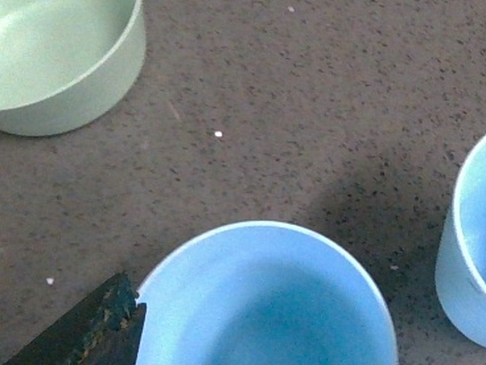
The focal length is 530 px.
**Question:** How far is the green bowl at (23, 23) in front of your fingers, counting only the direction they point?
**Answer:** ~22.0 cm

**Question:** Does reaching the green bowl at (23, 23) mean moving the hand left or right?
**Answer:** left

